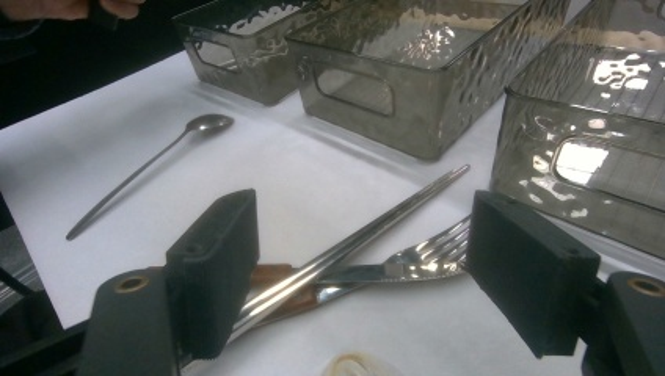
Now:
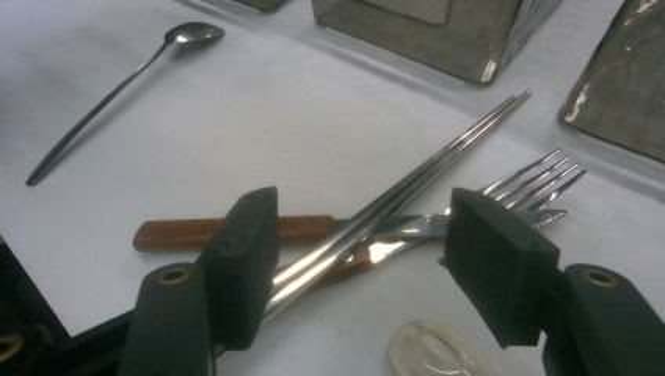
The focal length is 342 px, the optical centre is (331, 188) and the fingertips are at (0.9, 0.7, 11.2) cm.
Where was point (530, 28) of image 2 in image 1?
[470, 115]
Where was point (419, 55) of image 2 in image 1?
[381, 138]
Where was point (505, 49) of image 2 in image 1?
[441, 133]
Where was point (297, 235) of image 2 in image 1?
[260, 279]
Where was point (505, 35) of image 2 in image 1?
[437, 123]
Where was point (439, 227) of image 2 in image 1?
[377, 275]
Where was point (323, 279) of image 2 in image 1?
[278, 311]
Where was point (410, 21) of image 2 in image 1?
[368, 112]
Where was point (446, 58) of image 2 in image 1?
[400, 140]
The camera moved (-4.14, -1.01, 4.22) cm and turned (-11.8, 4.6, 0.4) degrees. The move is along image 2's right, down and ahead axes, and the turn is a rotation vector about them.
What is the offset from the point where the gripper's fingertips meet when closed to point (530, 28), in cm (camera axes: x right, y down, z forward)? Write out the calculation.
Same point in image 1: (470, 115)
Lens distortion: small
Corrected for the turn = (470, 115) rotated by (11.8, -4.6, -0.4) degrees = (446, 39)
Parallax in x = 446 - 530 = -84 px
Pixels from centre = 446 - 331 = 115 px
Depth = (focal length * move right - pixels from centre * move ahead) / parallax = (342 * (-4.14) - 115 * 4.22) / (-84) = (-1415.88 - 485.3) / (-84) = -1901.18 / (-84) = 22.6 cm
Right of the camera ≈ 13.3 cm
Down from the camera ≈ -10.7 cm
Offset = (right, down, depth) - fingertips = (13.3, -10.7, 22.6) - (0.9, 0.7, 11.2) = (12.4, -11.4, 11.4) cm
Is that point where the fingertips would close? no
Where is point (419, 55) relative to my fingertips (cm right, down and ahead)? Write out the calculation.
Same point in image 1: (381, 138)
Lens distortion: small
Corrected for the turn = (381, 138) rotated by (11.8, -4.6, -0.4) degrees = (354, 63)
Parallax in x = 354 - 419 = -65 px
Pixels from centre = 354 - 331 = 23 px
Depth = (focal length * move right - pixels from centre * move ahead) / parallax = (342 * (-4.14) - 23 * 4.22) / (-65) = (-1415.88 - 97.06) / (-65) = -1512.94 / (-65) = 23.3 cm
Right of the camera = (x - centre x) * depth / focal length = (419 - 331) * 23.3 / 342 = 6.0 cm
Down from the camera = (y - centre y) * depth / focal length = (55 - 188) * 23.3 / 342 = -9.1 cm
Offset = (right, down, depth) - fingertips = (6.0, -9.1, 23.3) - (0.9, 0.7, 11.2) = (5.1, -9.8, 12.1) cm
Is that point where the fingertips would close? no
